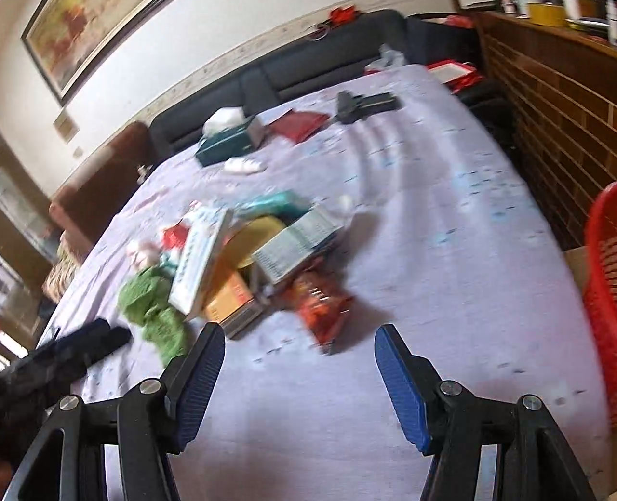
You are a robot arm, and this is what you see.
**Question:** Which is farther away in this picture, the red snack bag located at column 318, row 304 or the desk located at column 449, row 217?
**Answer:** desk

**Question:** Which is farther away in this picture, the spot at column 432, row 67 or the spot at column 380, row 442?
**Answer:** spot at column 432, row 67

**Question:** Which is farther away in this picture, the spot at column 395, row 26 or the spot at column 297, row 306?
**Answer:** spot at column 395, row 26

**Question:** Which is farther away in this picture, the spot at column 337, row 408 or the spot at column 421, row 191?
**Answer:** spot at column 421, row 191

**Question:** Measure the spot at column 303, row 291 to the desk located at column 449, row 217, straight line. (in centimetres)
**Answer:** 14.9

